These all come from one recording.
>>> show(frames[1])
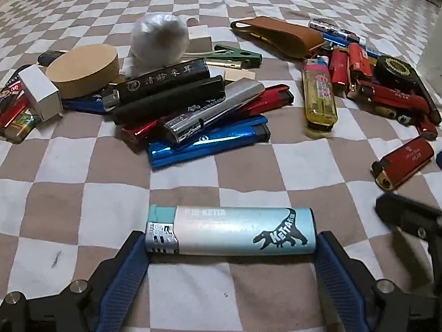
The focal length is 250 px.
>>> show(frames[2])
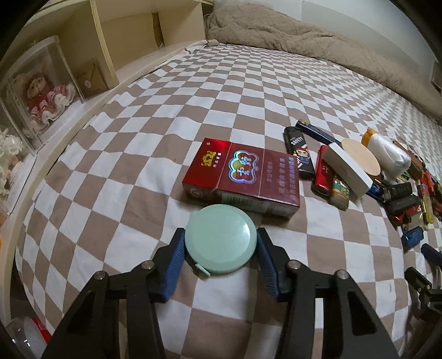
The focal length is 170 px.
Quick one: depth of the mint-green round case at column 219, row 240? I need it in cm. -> Looks like 10.6 cm.
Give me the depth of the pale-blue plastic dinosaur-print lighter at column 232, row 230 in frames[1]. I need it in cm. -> Roughly 11.0 cm.
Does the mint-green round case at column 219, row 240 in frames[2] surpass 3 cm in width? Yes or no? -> yes
